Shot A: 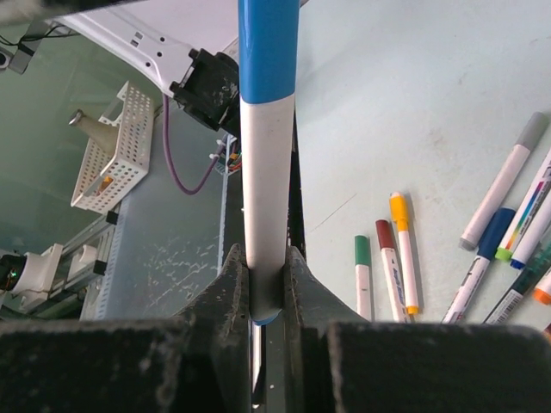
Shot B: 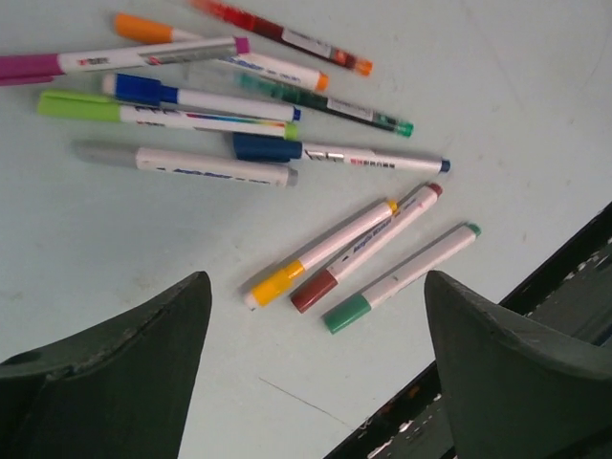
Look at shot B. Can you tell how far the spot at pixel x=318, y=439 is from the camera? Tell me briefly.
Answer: 275 mm, roughly.
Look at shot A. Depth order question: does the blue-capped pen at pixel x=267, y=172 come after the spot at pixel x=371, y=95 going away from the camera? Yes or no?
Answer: no
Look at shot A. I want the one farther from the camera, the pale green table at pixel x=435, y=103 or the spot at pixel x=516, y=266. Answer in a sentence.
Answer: The farther one is the pale green table at pixel x=435, y=103.
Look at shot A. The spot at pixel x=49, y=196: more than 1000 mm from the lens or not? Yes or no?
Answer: yes
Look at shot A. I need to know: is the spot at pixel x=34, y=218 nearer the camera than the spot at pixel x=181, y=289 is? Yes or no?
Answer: no
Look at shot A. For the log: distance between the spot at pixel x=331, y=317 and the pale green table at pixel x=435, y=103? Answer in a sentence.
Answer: It comes to 355 mm.
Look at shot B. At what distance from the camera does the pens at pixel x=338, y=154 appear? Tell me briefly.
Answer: Somewhere near 253 mm.
